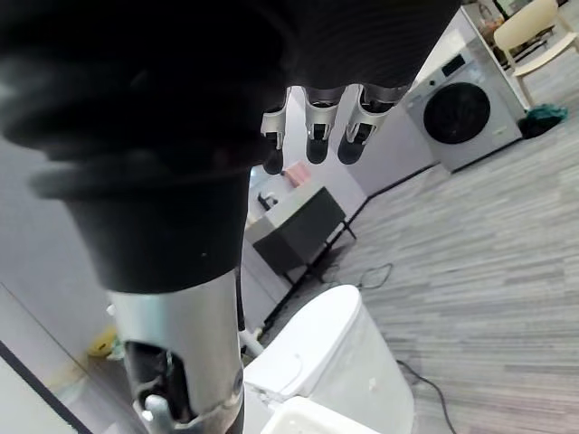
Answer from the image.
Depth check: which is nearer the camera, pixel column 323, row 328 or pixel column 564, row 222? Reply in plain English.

In the comparison between pixel column 323, row 328 and pixel column 564, row 222, the closer to the camera is pixel column 323, row 328.

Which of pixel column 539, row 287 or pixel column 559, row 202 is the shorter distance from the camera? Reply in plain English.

Of pixel column 539, row 287 and pixel column 559, row 202, the one in front from the camera's view is pixel column 539, row 287.

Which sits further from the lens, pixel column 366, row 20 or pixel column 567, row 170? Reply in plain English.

Between pixel column 567, row 170 and pixel column 366, row 20, the greater distance from the camera belongs to pixel column 567, row 170.

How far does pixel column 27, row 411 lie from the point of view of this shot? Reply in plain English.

The estimated depth of pixel column 27, row 411 from the camera is 29.4 cm.

